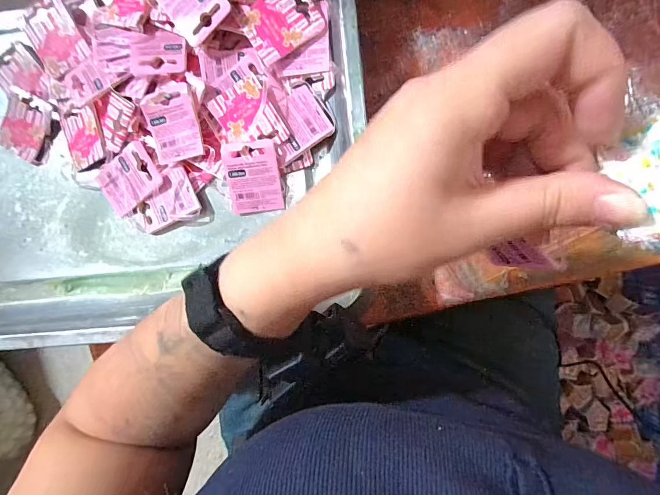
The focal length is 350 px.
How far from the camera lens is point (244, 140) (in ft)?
0.959

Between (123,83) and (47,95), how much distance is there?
0.283 feet

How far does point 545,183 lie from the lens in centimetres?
12.6

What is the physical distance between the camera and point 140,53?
290mm

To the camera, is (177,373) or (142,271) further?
(142,271)

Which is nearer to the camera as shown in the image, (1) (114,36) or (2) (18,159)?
(1) (114,36)

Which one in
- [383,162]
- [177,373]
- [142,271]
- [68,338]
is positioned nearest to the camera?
[383,162]

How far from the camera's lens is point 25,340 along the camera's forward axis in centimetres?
28.0

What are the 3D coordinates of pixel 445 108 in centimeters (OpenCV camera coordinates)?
(3.7, -4.4, 11.0)

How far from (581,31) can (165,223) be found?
31.1 cm

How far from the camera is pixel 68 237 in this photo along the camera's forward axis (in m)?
0.329

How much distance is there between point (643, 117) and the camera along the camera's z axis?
4.95 inches

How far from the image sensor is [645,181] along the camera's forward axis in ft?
0.397

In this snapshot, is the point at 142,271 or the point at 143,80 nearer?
the point at 143,80

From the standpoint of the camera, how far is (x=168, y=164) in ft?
1.023

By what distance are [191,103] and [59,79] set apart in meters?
0.140

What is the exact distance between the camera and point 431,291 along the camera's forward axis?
0.298 meters

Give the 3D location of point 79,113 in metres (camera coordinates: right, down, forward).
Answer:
(-0.226, -0.121, 0.314)

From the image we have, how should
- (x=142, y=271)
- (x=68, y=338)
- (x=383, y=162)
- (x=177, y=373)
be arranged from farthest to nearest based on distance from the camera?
(x=142, y=271) > (x=68, y=338) > (x=177, y=373) > (x=383, y=162)

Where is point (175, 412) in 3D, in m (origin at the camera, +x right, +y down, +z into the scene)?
(-0.090, 0.095, 0.202)

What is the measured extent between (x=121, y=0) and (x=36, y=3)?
8.1 cm

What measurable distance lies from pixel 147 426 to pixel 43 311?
8.11 inches

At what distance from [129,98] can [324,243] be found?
267 mm
